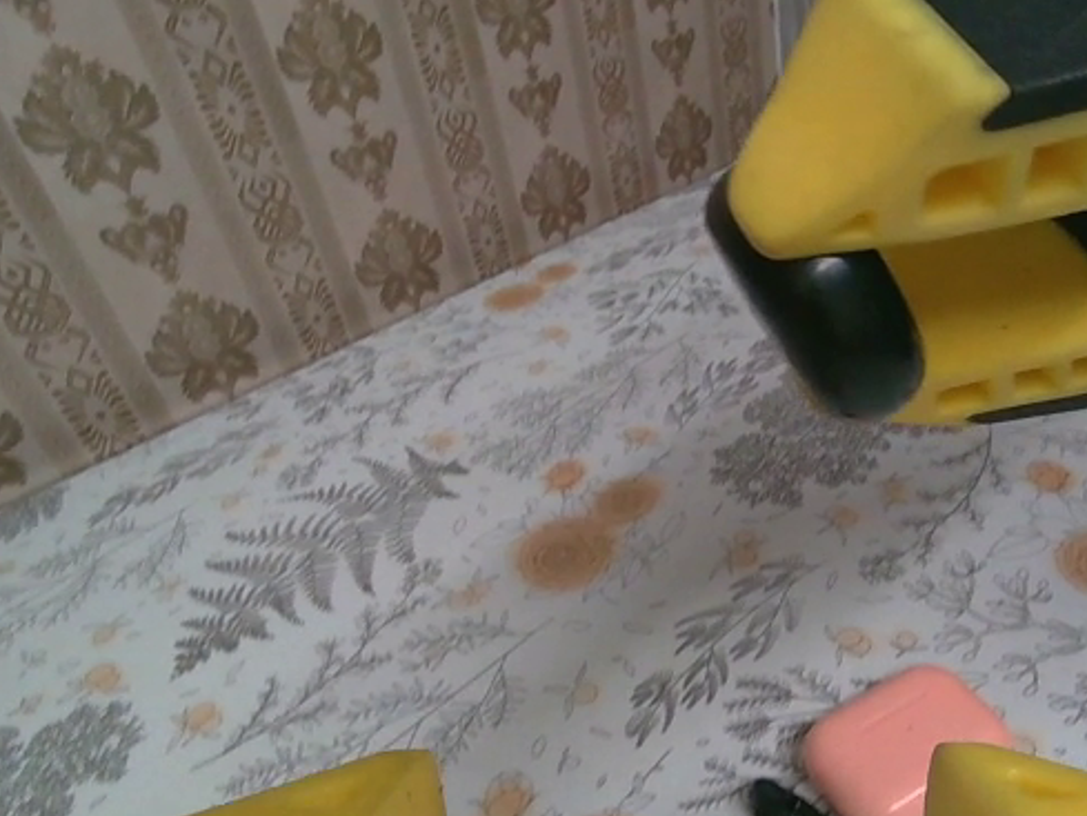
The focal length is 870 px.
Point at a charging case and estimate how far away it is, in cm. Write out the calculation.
Pixel: (905, 745)
Edge pixels: (833, 807), (970, 688)
Size in pixels = sqrt((970 - 833)^2 + (807 - 688)^2) = 181 px
Real size ≈ 5.8 cm
Depth = focal length * real size / size in pixels = 870 * 5.8 / 181 = 27.9 cm
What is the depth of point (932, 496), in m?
0.376
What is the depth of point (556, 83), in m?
0.644
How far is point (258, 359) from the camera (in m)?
0.564
